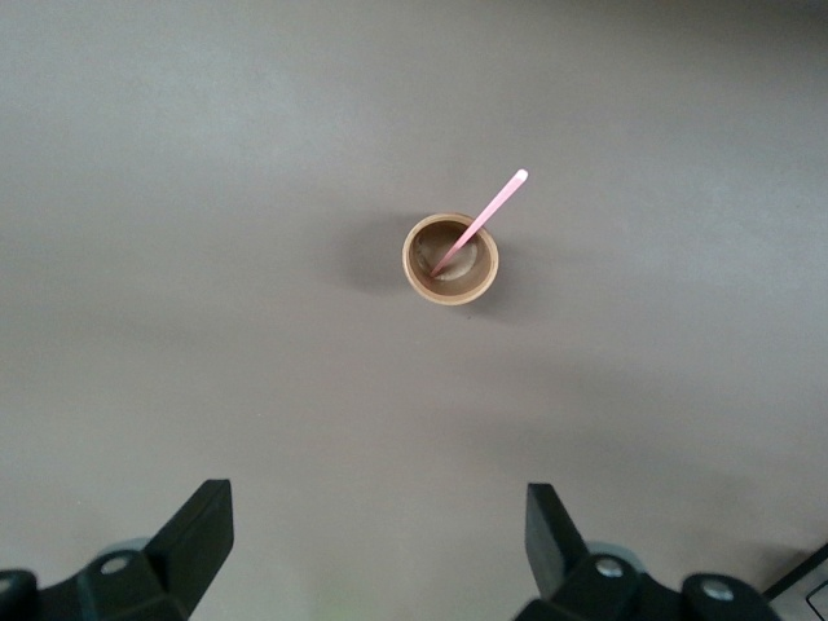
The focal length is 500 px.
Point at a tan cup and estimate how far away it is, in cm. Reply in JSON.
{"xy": [463, 285], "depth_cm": 47.8}
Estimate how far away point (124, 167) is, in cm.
54.9
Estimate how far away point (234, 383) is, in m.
0.598
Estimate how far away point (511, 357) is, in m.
0.583
